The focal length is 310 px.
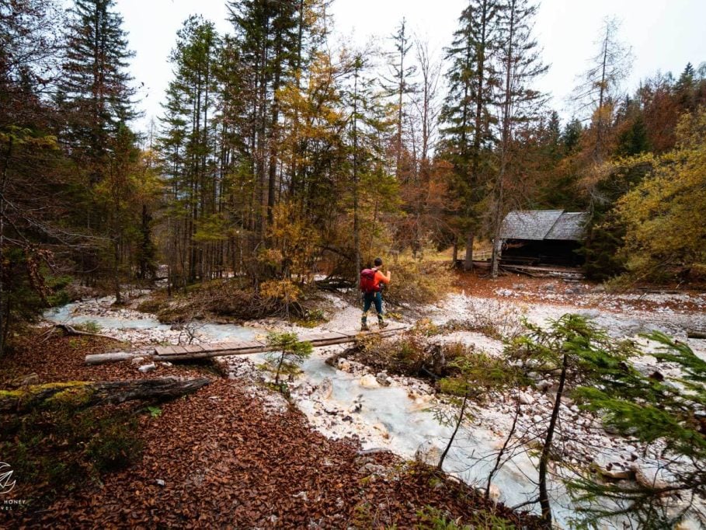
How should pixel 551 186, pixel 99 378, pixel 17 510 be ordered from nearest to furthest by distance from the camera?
pixel 17 510, pixel 99 378, pixel 551 186

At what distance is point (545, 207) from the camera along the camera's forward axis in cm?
3227

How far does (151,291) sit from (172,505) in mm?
19208

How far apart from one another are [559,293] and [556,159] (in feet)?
81.0

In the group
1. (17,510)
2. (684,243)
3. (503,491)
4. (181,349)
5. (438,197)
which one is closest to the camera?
(17,510)

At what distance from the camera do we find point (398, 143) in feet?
59.5

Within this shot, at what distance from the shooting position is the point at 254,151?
1202 centimetres

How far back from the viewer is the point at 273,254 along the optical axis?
10.7 m

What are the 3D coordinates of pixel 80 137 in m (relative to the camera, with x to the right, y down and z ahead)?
(-5.09, -2.37, 5.72)

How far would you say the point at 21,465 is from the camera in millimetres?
3004

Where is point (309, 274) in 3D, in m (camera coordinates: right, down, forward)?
(-1.84, 0.41, 12.90)

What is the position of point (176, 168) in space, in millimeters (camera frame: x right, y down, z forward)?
(-12015, -6587, 20822)

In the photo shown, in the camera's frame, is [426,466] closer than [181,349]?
Yes

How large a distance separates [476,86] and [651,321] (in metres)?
17.3

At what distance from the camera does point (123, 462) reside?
336 centimetres

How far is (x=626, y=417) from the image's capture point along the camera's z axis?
70.9 inches

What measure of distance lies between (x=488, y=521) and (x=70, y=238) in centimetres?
693

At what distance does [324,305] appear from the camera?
42.4 feet

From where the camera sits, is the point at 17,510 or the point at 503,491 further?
the point at 503,491

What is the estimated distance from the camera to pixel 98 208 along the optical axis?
714 inches

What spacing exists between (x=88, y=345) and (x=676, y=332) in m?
18.3

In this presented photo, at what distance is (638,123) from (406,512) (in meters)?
31.9
